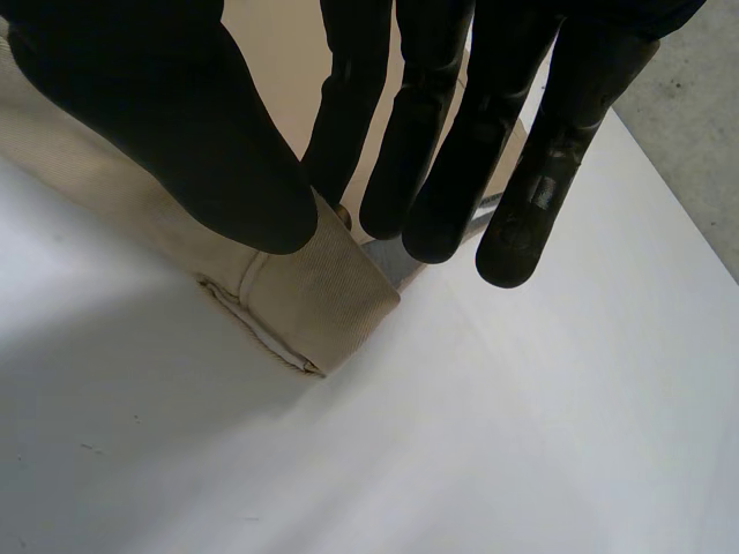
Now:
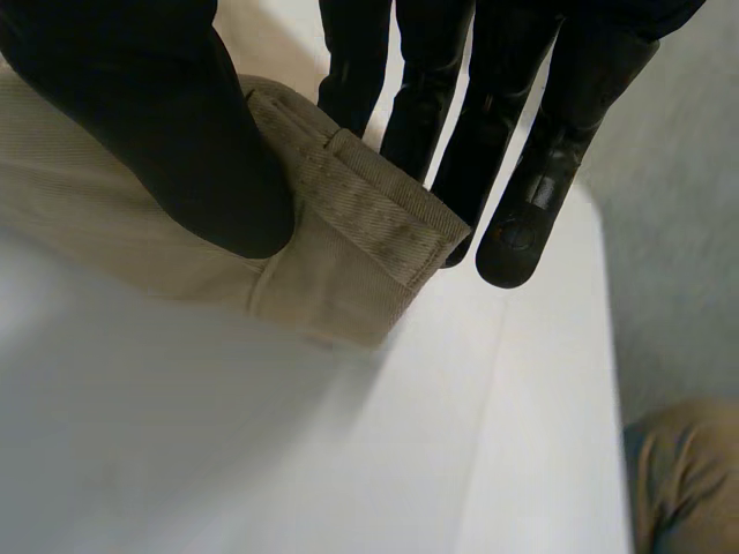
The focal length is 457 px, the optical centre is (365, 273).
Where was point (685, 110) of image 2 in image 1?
out of view
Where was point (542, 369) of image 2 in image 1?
out of view
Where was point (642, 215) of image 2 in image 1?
out of view
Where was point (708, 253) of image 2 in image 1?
out of view
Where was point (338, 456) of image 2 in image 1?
out of view
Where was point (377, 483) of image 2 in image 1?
out of view
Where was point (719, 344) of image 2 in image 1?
out of view
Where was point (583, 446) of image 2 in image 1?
out of view
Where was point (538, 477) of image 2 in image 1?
out of view
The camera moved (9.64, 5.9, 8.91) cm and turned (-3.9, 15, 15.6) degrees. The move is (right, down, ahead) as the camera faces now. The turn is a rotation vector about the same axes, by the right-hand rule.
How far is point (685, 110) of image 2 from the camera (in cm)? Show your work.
Match in image 1: out of view, so can't triangulate
Estimated depth ≈ 56.4 cm
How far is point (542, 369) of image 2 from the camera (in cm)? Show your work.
Match in image 1: out of view, so can't triangulate
Estimated depth ≈ 38.6 cm
